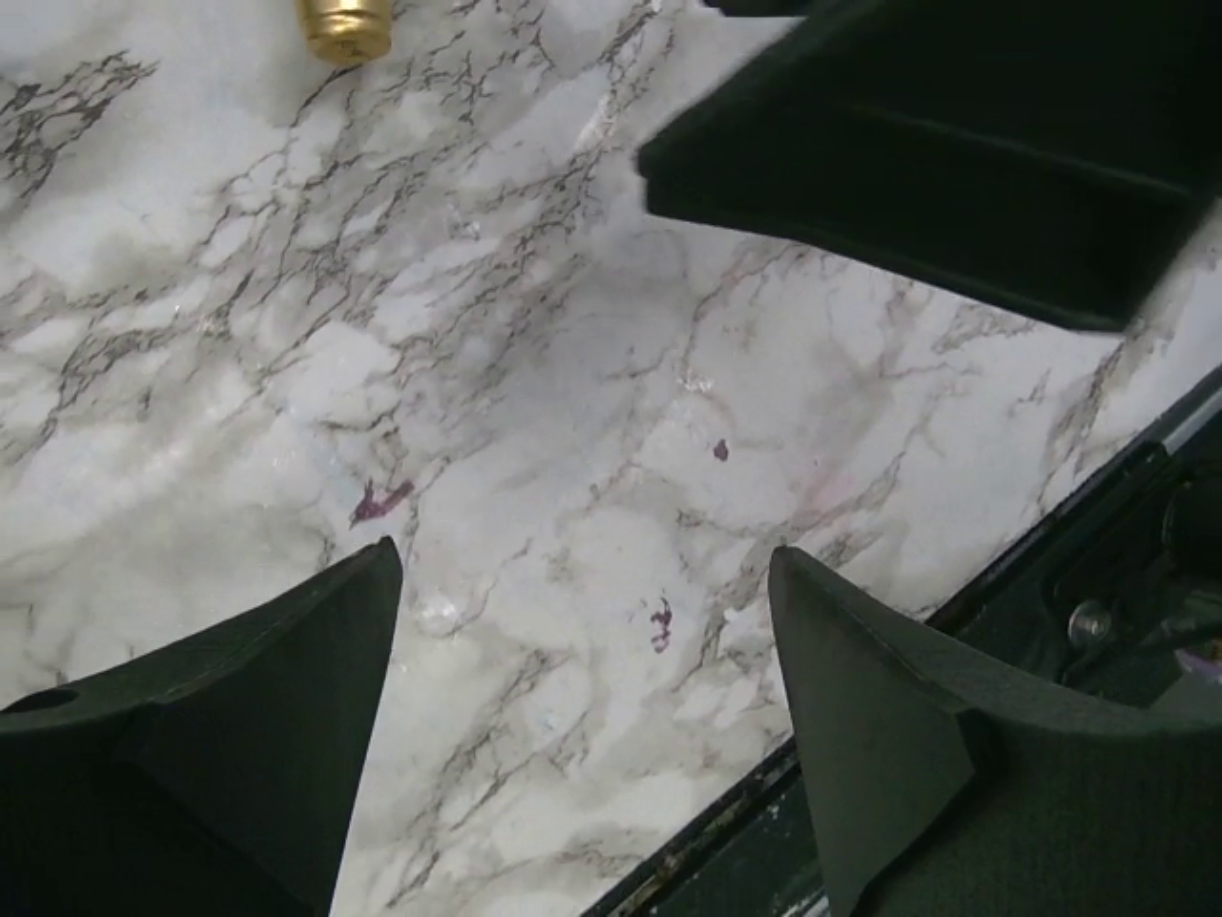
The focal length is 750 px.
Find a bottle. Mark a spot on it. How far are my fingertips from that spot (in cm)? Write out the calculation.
Where the fingertips would meet: pixel (583, 562), depth ~ 14.9 cm
Bottle: pixel (346, 33), depth ~ 23.4 cm
Ahead = object depth - fingertip depth = 23.4 - 14.9 = 8.5 cm
Right of the fingertips ~ -7.9 cm
Down from the fingertips ~ -15.6 cm
Total distance = sqrt(ahead**2 + right**2 + down**2) = sqrt(8.5**2 + (-7.9)**2 + (-15.6)**2) = 19.4 cm
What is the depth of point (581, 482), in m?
0.318
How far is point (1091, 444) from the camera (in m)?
0.400
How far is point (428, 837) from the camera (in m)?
0.317
